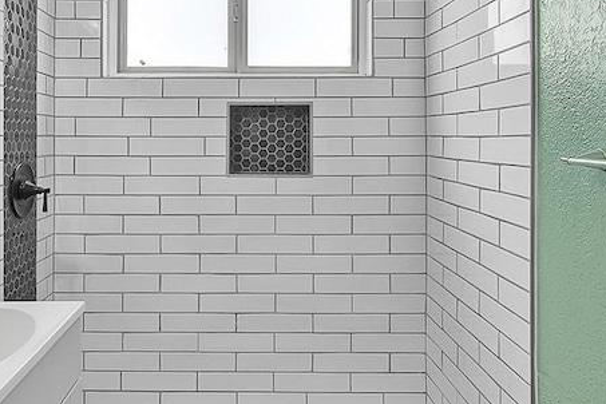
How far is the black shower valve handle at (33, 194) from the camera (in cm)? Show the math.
Edges: (12, 186), (48, 200)
Physical span ≈ 14.0 cm
Apparent span = √((48 - 12)² + (200 - 186)²) = 39 px
Focal length ≈ 730 px
Distance from the camera = focal length · physical span / apparent span = 730 · 14.0 / 39 = 262.1 cm
